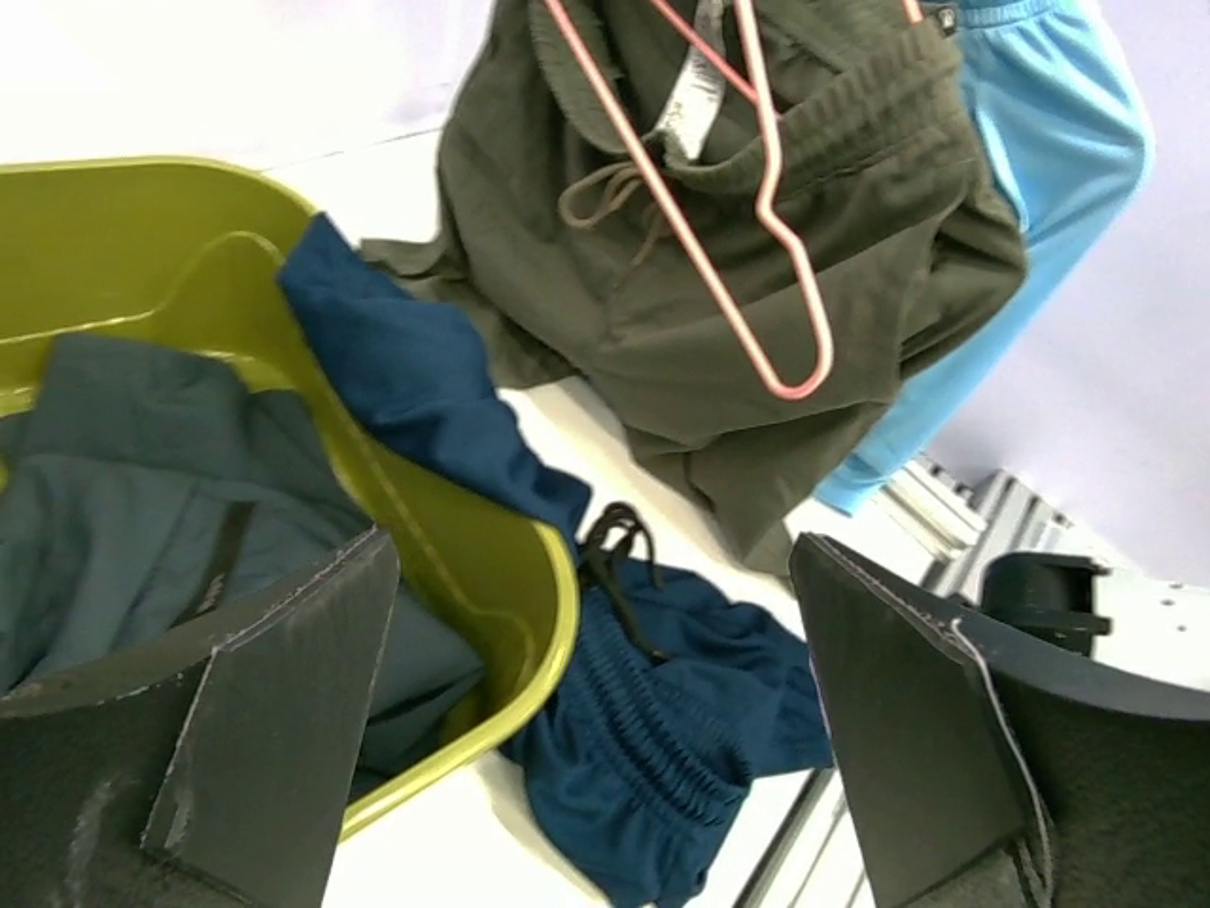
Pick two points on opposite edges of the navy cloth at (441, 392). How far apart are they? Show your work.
Actual span ≈ 20.2 cm
Edge pixels: (279, 276), (588, 497)
Span in the image = √((588 - 279)² + (497 - 276)²) = 380 px
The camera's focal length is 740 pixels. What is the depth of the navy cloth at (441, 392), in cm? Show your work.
Distance = focal length × actual span / span in the image = 740 × 20.2 / 380 = 39.3 cm
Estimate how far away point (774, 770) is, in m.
0.48
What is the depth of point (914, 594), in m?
0.11
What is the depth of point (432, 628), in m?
0.37
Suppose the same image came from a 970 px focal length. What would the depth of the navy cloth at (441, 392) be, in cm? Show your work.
Distance = focal length × actual span / span in the image = 970 × 20.2 / 380 = 51.6 cm
